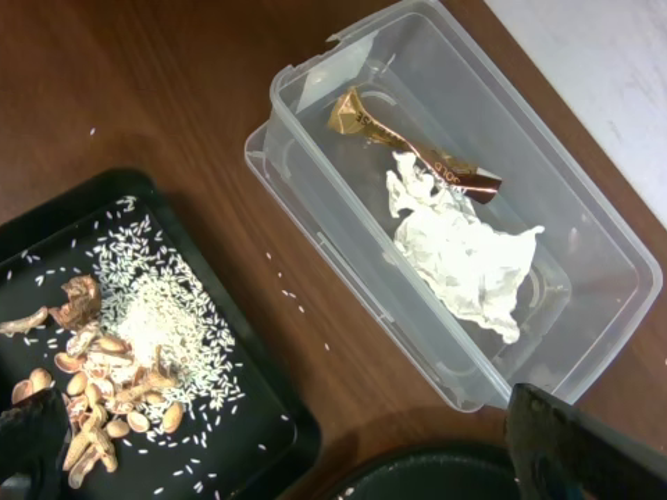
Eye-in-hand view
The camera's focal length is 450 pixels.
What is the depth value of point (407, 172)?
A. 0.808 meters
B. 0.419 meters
B. 0.419 meters
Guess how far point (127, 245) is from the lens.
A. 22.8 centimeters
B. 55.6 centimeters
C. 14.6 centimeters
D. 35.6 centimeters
D. 35.6 centimeters
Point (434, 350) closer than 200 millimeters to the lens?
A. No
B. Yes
A. No
